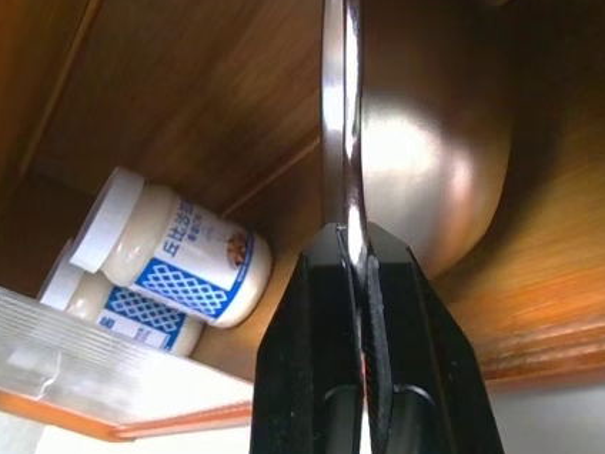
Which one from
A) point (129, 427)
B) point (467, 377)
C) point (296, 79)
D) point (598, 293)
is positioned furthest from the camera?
point (129, 427)

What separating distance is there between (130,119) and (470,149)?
0.29m

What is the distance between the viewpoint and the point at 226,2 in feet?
0.88

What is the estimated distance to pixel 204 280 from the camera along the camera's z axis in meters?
0.32

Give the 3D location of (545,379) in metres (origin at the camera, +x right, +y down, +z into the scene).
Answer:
(0.060, 0.037, 0.139)

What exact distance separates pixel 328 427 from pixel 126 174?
0.872 ft

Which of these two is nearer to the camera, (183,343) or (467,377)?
(467,377)

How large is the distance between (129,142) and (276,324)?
1.120ft

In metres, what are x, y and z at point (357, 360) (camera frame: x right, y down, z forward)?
(0.008, 0.018, 0.078)

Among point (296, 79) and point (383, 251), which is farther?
point (296, 79)

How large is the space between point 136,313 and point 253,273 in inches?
3.10

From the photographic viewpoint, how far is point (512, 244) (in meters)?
0.16

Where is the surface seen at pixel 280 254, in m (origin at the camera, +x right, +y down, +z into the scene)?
(-0.013, 0.016, 0.338)

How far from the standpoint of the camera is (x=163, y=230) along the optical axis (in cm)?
30.9

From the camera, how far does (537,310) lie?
0.485 ft

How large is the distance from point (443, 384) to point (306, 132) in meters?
0.27

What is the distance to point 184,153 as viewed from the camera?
38.7 centimetres

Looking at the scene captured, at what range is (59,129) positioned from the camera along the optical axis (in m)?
0.41

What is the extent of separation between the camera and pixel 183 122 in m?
0.36

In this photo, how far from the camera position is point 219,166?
385mm

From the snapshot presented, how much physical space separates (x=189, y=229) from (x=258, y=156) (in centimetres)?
7.3

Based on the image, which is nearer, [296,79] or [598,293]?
[598,293]

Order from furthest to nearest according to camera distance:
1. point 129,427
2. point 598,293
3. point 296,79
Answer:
point 129,427
point 296,79
point 598,293
